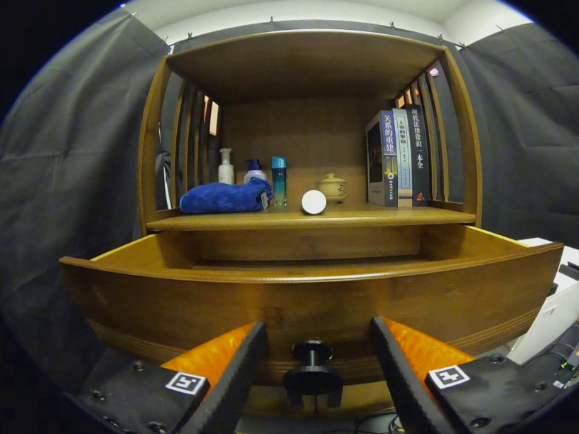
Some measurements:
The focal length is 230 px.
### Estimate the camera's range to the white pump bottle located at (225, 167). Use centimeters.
approximately 65.8 cm

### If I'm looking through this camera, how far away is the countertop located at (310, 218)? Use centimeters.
approximately 32.7 cm

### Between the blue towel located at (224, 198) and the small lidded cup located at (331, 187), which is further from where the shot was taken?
the small lidded cup

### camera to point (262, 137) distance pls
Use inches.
approximately 26.7 in

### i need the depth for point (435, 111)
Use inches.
approximately 15.7 in

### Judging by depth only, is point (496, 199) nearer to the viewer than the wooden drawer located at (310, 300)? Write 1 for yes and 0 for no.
0

